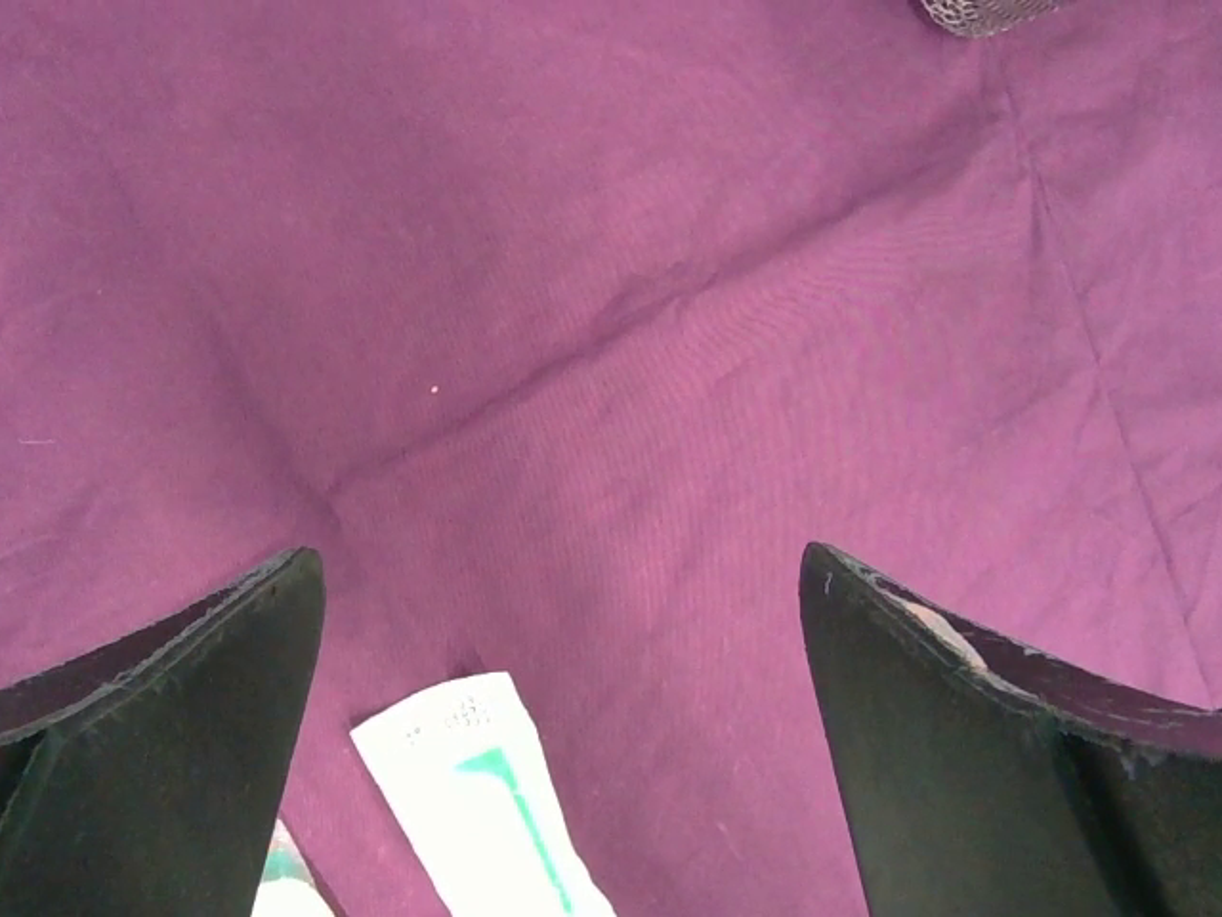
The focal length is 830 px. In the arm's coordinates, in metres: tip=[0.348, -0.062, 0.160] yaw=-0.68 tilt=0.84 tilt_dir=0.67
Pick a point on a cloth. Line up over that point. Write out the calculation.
Cloth: pixel (535, 300)
Where the gripper would land: (466, 487)
Error right in the image ≈ 0.025 m
Error up in the image ≈ 0.066 m
Image right, in the arm's axes = (cos(yaw), sin(yaw)) = (cos(-0.68), sin(-0.68)) = (0.778, -0.629)
Image up, in the arm's axes = (-sin(yaw), cos(yaw)) = (0.629, 0.778)
Move = error right × image right + error up × image up = 0.025 × (0.778, -0.629) + 0.066 × (0.629, 0.778) = (0.061, 0.036) m
New position = tip + move = (0.348, -0.062) + (0.061, 0.036) = (0.409, -0.026) m
Length of the move = √(0.061² + 0.036²) = 0.071 m
Lined up already (within 0.02 m)? 0.071 ≥ 0.02, so no
